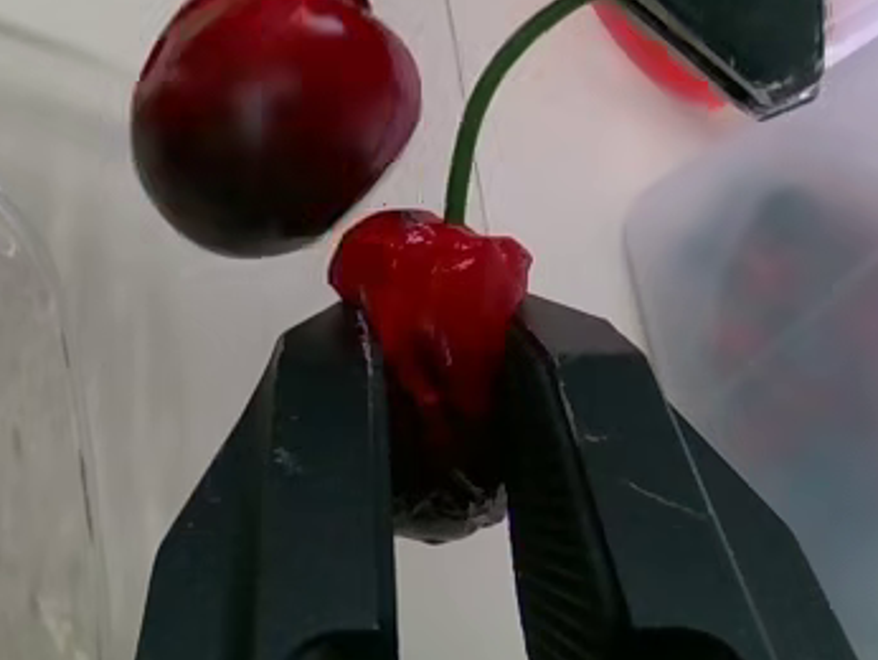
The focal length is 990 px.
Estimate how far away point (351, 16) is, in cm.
10.5
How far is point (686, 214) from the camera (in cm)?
45.0
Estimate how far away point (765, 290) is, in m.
0.409
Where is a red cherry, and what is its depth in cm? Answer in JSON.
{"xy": [277, 97], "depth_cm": 10.3}
